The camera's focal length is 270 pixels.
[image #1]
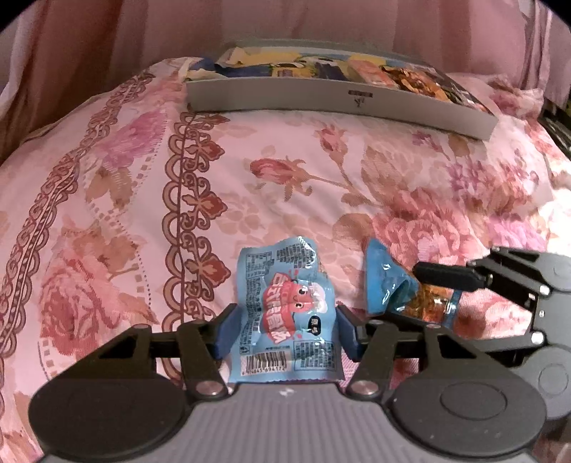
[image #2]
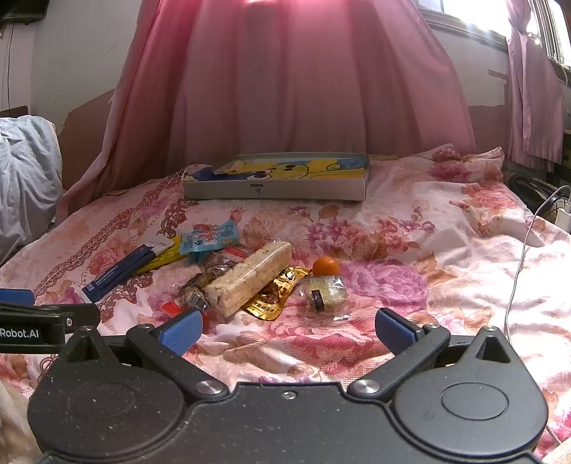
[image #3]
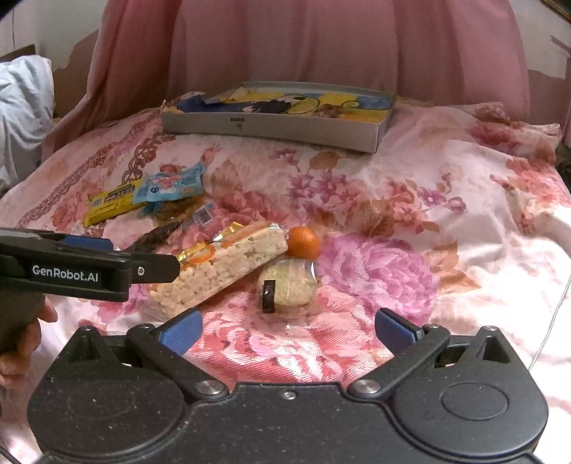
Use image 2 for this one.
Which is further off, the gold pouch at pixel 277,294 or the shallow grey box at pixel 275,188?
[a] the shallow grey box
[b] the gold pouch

[a]

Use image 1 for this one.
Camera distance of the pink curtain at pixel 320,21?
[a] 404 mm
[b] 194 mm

[a]

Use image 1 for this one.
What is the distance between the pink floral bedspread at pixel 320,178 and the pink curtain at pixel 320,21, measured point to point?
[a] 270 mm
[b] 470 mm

[b]

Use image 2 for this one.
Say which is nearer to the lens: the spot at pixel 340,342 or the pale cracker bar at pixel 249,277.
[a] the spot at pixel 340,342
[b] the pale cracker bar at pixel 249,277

[a]

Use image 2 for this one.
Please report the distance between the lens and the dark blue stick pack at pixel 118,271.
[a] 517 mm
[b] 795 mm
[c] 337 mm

[c]

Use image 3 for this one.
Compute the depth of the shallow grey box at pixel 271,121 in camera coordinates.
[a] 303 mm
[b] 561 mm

[a]

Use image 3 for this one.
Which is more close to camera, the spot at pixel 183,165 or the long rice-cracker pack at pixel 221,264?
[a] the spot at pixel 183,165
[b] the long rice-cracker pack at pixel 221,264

[b]

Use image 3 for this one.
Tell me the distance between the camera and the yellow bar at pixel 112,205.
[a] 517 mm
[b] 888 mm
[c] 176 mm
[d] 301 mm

[d]

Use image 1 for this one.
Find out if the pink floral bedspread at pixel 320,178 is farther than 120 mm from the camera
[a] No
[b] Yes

[b]

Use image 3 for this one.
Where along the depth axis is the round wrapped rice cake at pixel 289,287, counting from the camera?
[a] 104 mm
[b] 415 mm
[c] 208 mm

[c]

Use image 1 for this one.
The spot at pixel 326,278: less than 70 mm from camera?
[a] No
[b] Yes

[a]

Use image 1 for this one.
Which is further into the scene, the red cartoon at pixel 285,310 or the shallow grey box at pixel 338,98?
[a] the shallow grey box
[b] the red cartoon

[a]

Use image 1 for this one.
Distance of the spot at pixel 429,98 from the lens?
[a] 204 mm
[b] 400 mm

[a]

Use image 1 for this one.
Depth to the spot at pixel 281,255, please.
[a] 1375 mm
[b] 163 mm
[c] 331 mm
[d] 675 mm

[b]

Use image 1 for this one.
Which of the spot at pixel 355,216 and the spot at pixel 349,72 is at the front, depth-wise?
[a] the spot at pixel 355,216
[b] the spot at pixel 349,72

[a]

